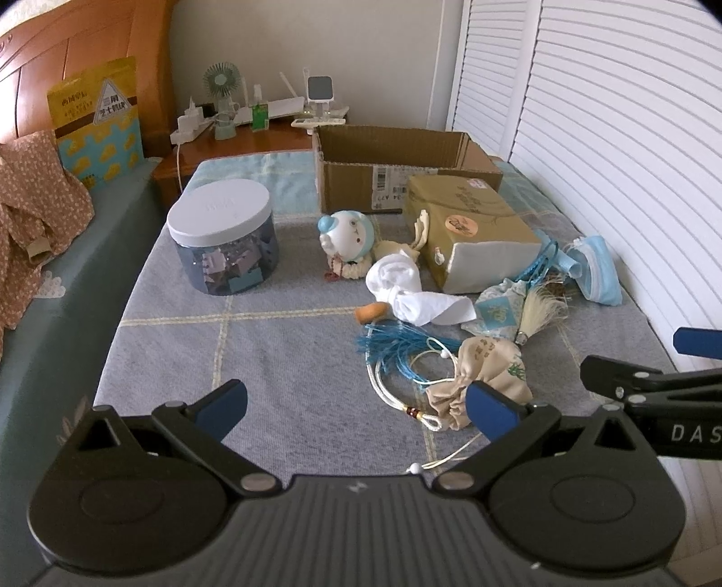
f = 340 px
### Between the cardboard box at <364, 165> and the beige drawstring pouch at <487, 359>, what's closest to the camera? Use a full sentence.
Checking the cardboard box at <364, 165> against the beige drawstring pouch at <487, 359>, the one with less depth is the beige drawstring pouch.

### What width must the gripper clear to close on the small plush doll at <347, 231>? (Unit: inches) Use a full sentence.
Width-wise, the small plush doll at <347, 231> comes in at 1.8 inches.

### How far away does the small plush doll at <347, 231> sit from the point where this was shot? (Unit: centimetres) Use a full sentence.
From where the picture was taken, the small plush doll at <347, 231> is about 27.9 centimetres away.

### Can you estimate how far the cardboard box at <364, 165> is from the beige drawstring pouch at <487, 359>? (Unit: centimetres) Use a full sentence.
The Euclidean distance from the beige drawstring pouch at <487, 359> to the cardboard box at <364, 165> measures 23.7 centimetres.

